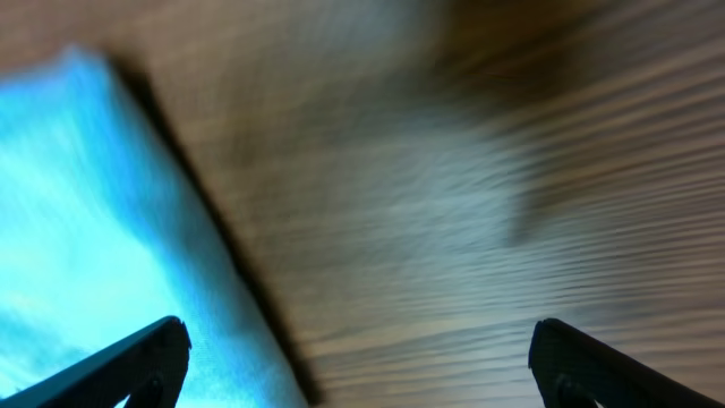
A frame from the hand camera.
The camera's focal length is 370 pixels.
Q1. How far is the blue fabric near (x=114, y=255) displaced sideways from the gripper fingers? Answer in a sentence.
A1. The side offset from the fingertips to the blue fabric near (x=114, y=255) works out to 9.0cm to the left.

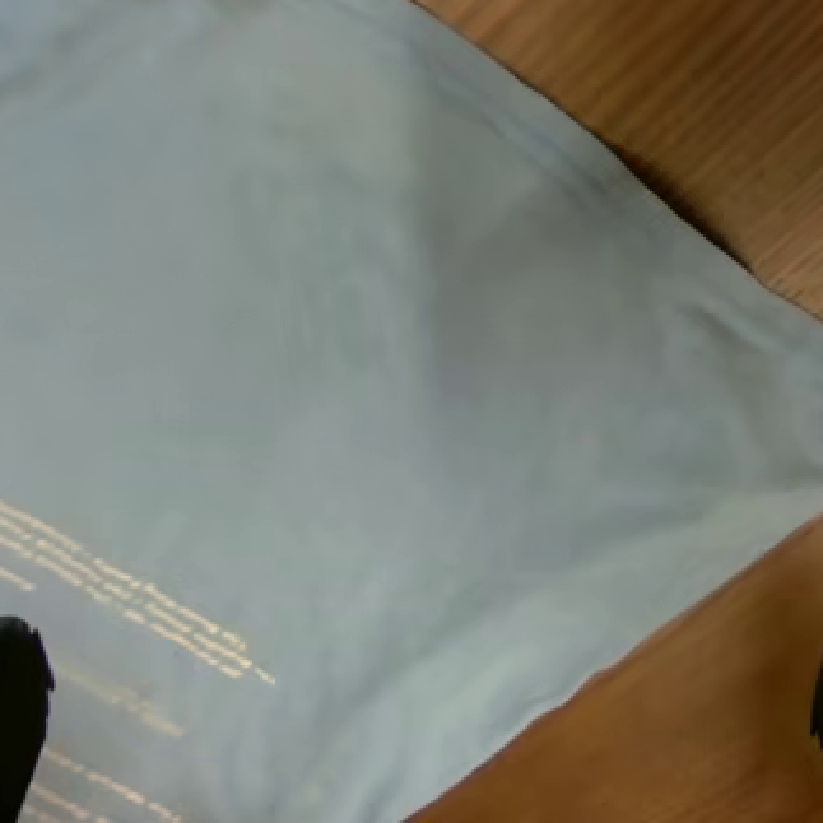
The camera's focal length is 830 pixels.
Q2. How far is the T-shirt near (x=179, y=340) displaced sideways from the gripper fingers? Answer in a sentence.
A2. The side offset from the fingertips to the T-shirt near (x=179, y=340) works out to 8.8cm to the left.

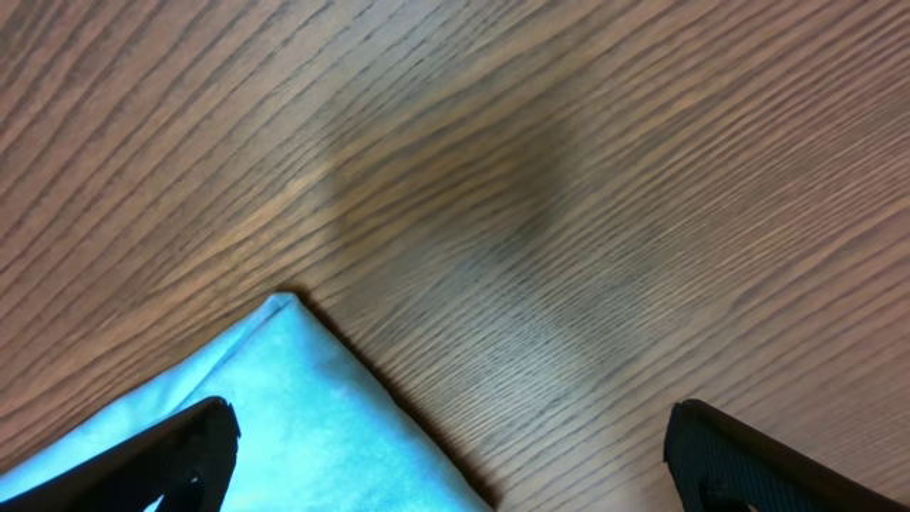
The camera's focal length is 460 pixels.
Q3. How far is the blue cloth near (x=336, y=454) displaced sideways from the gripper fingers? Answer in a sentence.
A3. The side offset from the fingertips to the blue cloth near (x=336, y=454) works out to 5.9cm to the left.

